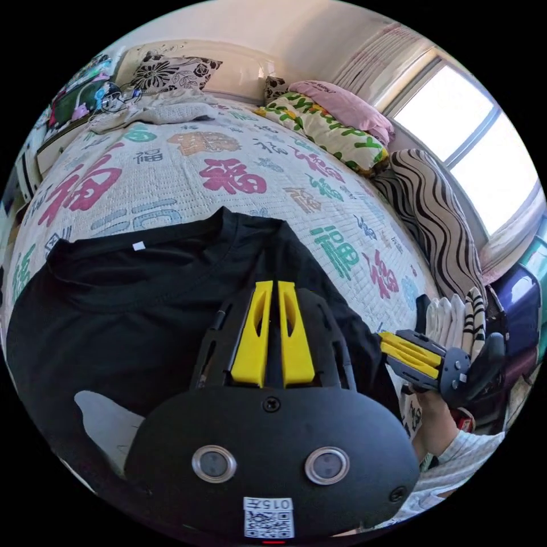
- the point at (374, 176) distance from viewpoint: 86.4 centimetres.
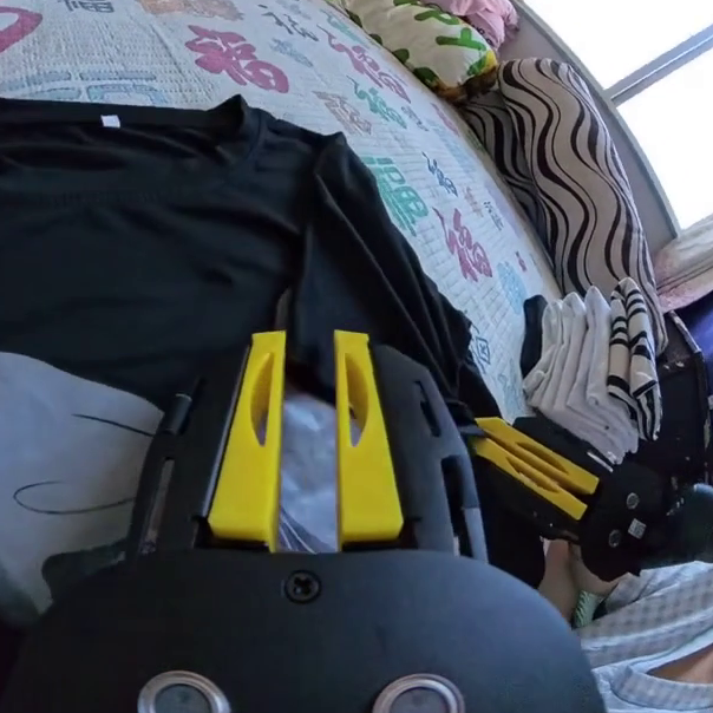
- the point at (100, 97) distance from viewpoint: 13.7 centimetres.
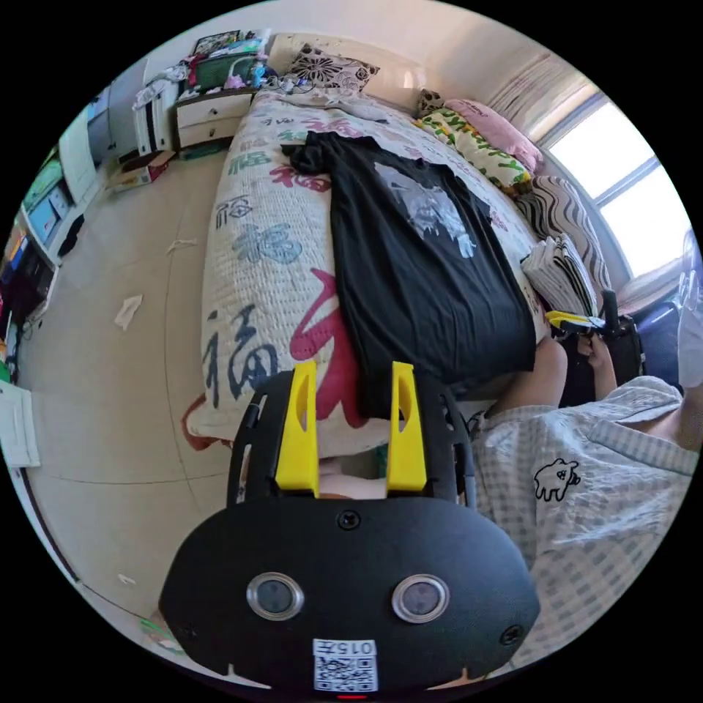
- the point at (231, 261) distance from viewpoint: 20.8 centimetres.
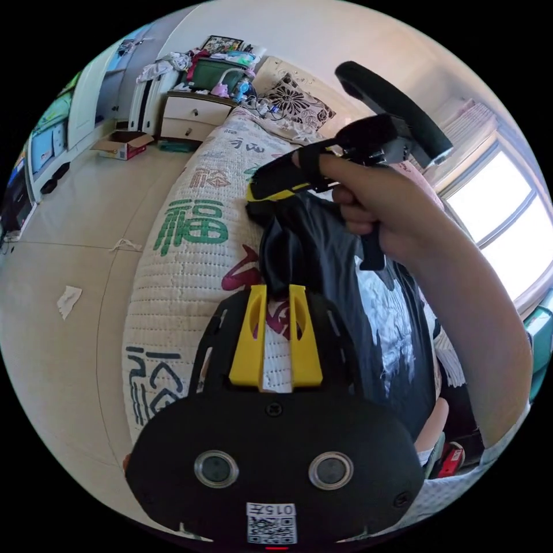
- the point at (178, 252) distance from viewpoint: 15.6 centimetres.
